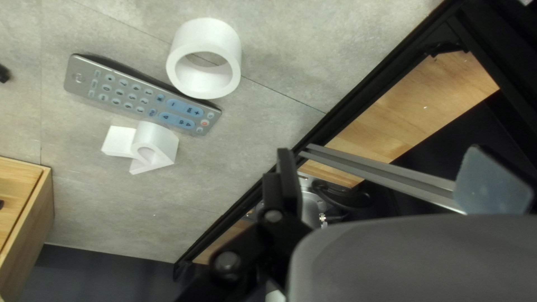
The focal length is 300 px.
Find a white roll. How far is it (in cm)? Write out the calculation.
Location: (205, 35)
Endpoints: (202, 98), (205, 17)
Size in the image = √((205 − 202)² + (98 − 17)²) = 81 px
True size ≈ 7.2 cm
Distance from the camera = focal length × true size / size in the image = 300 × 7.2 / 81 = 26.7 cm
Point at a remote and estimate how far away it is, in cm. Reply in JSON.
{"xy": [101, 80], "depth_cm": 28.9}
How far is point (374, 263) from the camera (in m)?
0.074
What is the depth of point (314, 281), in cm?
7.2
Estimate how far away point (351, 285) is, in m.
0.070
